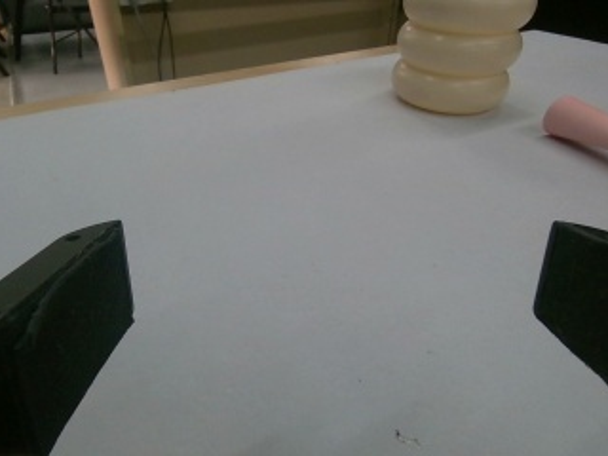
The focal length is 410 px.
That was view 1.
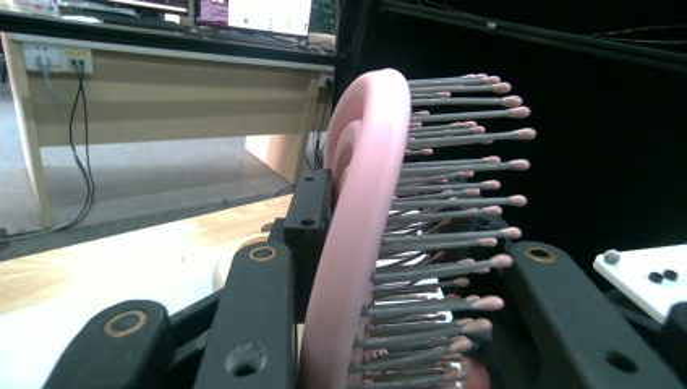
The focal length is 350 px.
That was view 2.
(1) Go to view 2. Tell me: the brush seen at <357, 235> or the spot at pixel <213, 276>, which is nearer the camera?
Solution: the brush seen at <357, 235>
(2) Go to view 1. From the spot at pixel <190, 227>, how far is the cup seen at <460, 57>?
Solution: 10.0 in
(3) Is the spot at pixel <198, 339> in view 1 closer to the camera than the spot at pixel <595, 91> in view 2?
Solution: yes
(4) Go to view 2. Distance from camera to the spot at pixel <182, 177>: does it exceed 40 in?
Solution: yes
